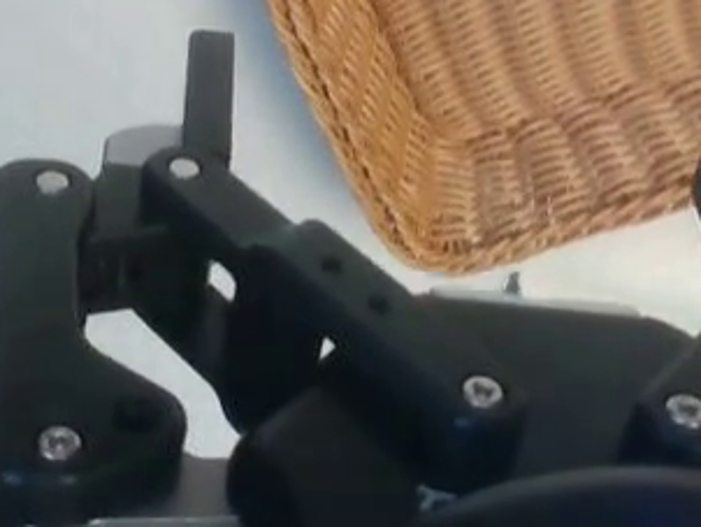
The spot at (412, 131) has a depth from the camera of 615 millimeters.
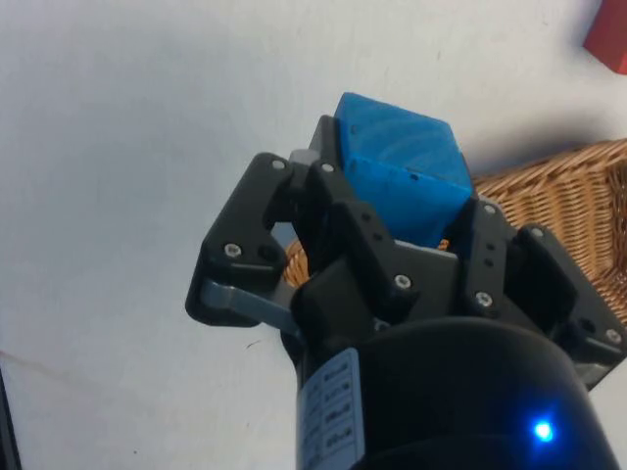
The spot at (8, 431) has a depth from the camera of 611 millimeters.
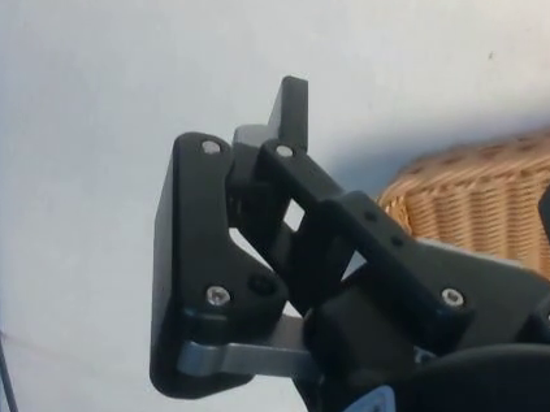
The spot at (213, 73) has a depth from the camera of 491 millimeters.
